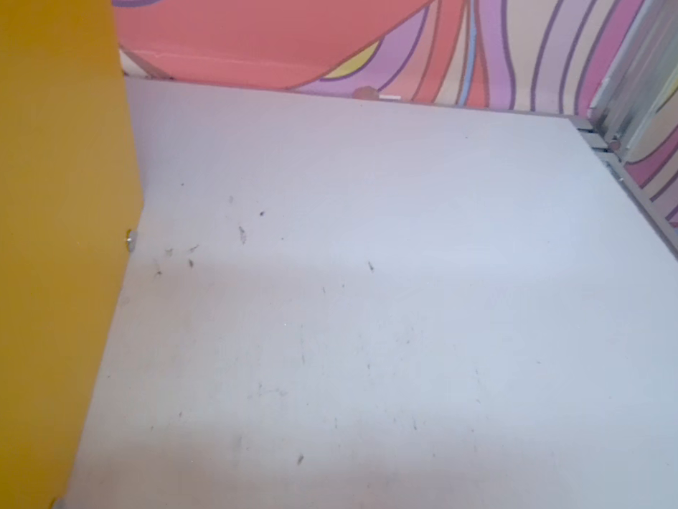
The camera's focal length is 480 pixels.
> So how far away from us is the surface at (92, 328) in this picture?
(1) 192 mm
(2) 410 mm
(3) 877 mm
1
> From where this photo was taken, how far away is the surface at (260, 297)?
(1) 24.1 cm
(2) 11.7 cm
1
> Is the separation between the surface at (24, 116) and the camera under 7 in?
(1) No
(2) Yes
2
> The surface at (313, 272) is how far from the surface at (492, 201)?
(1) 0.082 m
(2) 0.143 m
2
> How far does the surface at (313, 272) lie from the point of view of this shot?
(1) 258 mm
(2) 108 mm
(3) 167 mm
1
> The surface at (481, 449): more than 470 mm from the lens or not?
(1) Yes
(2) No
2
